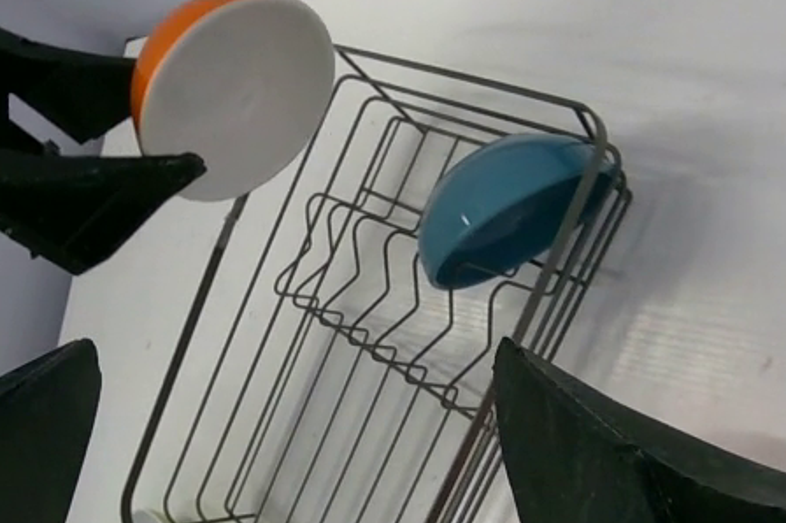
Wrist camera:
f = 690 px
Q1. How wide is the glossy orange round bowl at (x=235, y=72) from the gripper's point of view in millimetres? Digits only.
A1. 103

Q2. Along the viewing direction, how far away is the glossy orange round bowl at (x=235, y=72) in millimetres? Digits only.
A2. 333

